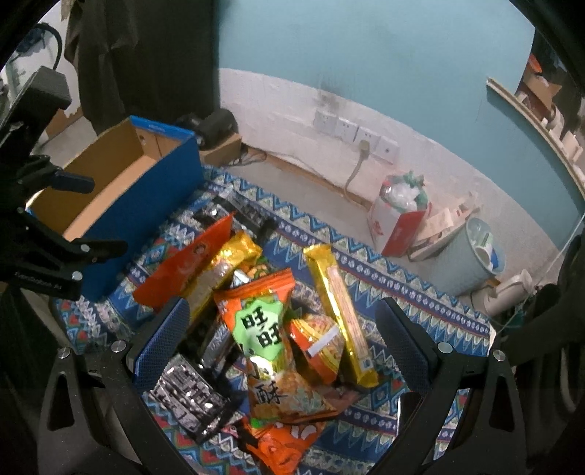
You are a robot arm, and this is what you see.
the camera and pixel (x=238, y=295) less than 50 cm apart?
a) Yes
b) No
a
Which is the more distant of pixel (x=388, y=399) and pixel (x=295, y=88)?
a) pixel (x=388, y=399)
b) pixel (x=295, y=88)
b
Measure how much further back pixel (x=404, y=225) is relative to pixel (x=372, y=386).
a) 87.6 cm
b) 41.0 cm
b
